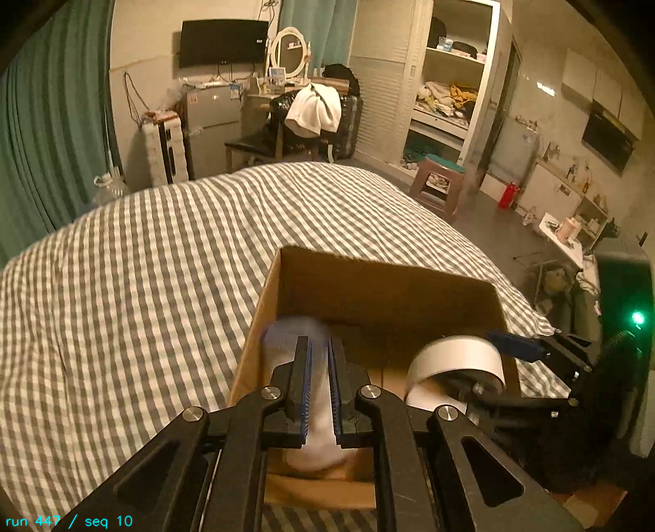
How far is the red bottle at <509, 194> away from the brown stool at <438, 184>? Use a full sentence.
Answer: The distance separating the red bottle at <509, 194> and the brown stool at <438, 184> is roughly 136.6 cm.
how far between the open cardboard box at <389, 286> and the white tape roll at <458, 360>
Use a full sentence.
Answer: The vector from the open cardboard box at <389, 286> to the white tape roll at <458, 360> has a length of 10.4 cm.
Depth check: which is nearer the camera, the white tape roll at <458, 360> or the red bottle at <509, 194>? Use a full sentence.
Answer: Measured from the camera, the closer of the white tape roll at <458, 360> and the red bottle at <509, 194> is the white tape roll.
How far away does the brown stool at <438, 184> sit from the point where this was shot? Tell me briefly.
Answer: The brown stool at <438, 184> sits 172.2 cm from the camera.
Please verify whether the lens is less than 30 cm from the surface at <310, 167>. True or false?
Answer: False.
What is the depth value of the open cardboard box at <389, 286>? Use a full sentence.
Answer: The open cardboard box at <389, 286> appears at a camera distance of 22.9 cm.
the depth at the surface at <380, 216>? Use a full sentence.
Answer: The camera sees the surface at <380, 216> at a depth of 45.9 cm.
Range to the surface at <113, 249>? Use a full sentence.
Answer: The surface at <113, 249> lies at roughly 25.8 cm from the camera.
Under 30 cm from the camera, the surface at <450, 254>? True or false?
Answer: False.
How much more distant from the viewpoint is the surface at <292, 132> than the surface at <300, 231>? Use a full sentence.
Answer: The range offset of the surface at <292, 132> beyond the surface at <300, 231> is 70.9 cm.
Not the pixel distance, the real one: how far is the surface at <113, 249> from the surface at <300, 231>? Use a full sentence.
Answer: Taking depth into account, the surface at <113, 249> and the surface at <300, 231> are 28.4 cm apart.
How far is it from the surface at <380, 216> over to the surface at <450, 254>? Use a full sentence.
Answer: The Euclidean distance from the surface at <380, 216> to the surface at <450, 254> measures 15.0 cm.
